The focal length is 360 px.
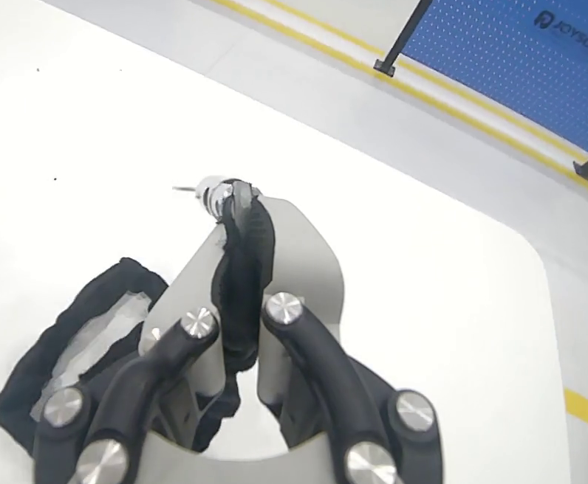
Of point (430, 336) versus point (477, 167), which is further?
point (477, 167)

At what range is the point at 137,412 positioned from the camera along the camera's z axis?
0.206ft

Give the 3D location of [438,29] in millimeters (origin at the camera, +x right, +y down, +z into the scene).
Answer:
(851, -1246, 2132)

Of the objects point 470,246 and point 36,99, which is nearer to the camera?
point 36,99

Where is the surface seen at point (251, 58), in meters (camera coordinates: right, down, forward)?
(-0.228, -1.018, 1.913)

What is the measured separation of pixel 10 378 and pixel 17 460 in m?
0.05

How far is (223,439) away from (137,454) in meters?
0.21

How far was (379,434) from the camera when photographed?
0.07 meters

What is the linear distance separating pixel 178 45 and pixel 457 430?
2.02m

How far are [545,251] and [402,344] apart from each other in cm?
189.9

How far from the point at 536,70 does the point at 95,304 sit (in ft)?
8.73

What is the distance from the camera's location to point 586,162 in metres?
2.45

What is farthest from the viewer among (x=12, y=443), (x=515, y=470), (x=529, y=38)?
(x=529, y=38)

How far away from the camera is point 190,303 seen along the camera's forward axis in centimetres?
9.1

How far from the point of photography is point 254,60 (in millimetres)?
1915

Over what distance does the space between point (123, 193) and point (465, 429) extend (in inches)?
14.26

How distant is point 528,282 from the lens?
1.465 ft

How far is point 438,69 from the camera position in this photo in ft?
7.56

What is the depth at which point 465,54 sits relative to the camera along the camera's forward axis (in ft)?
7.19

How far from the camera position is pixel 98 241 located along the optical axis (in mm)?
275

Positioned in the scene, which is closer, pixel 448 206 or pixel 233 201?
pixel 233 201

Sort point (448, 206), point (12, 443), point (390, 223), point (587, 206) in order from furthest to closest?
point (587, 206) > point (448, 206) > point (390, 223) > point (12, 443)

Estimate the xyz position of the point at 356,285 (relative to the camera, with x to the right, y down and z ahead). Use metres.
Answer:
(0.060, 0.041, 0.353)
